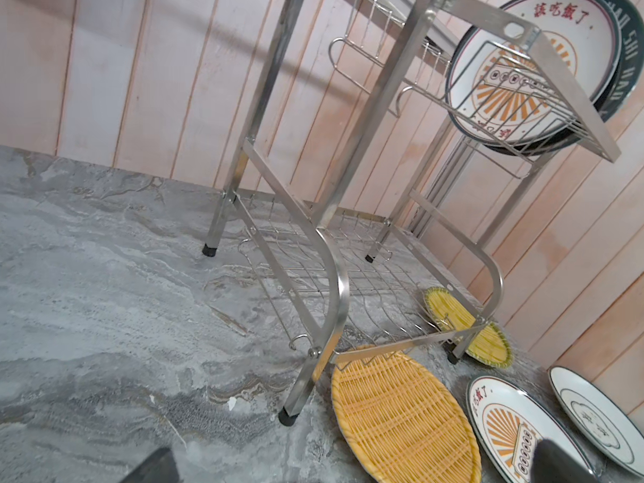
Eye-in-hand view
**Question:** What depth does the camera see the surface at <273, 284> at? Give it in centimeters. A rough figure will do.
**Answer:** About 48 centimeters from the camera.

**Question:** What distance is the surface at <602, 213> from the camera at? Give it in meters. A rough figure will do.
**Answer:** Roughly 0.67 meters.

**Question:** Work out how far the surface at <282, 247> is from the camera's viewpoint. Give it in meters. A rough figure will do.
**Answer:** 0.56 meters, roughly.

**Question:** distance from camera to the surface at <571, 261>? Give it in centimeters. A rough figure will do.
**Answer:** The depth is 70 centimeters.

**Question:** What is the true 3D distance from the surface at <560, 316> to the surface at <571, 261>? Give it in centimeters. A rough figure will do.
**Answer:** It comes to 11 centimeters.

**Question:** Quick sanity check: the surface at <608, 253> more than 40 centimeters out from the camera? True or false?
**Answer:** true

